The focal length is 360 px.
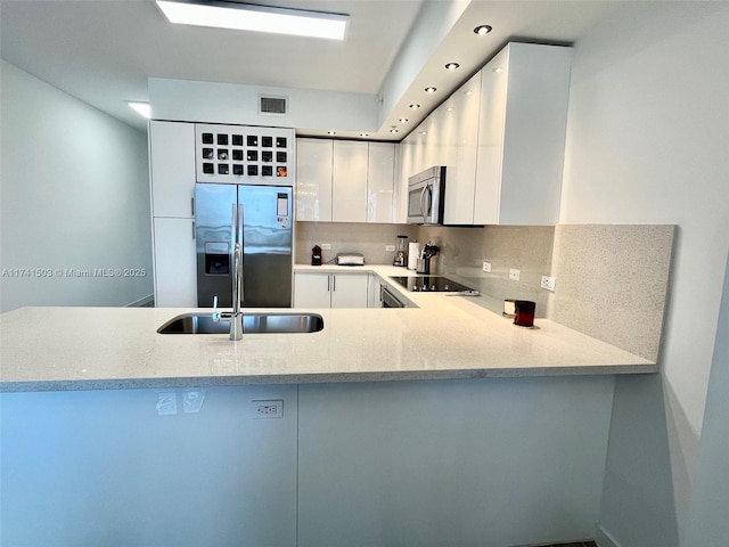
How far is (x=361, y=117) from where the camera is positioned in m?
3.65

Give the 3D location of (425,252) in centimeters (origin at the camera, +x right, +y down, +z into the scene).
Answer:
(61, -21, 363)

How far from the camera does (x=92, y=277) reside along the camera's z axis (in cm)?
447

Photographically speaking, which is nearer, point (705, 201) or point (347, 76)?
point (705, 201)

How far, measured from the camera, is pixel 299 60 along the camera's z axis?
290 centimetres

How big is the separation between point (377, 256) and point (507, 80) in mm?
2866

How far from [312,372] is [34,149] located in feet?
13.3

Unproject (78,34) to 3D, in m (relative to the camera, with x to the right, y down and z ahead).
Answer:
(-2.04, -1.70, 2.58)

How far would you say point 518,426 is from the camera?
146 centimetres

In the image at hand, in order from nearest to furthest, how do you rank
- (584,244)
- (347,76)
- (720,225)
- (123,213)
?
(720,225) < (584,244) < (347,76) < (123,213)

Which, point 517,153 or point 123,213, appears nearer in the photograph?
point 517,153

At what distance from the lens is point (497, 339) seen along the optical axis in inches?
61.7

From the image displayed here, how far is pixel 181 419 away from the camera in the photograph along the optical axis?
1276 mm

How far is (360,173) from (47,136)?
10.4 ft

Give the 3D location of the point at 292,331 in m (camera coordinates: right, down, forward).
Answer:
(-0.39, 0.31, 1.97)

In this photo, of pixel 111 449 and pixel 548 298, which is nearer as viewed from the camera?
pixel 111 449

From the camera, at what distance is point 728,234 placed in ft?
3.62

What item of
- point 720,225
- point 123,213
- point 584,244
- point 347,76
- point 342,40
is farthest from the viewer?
point 123,213

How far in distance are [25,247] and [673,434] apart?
4854 millimetres

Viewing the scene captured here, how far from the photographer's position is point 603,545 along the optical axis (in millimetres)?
1542

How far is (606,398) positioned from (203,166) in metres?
3.56

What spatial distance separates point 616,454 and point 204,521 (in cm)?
164

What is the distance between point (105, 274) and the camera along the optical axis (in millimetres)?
4727
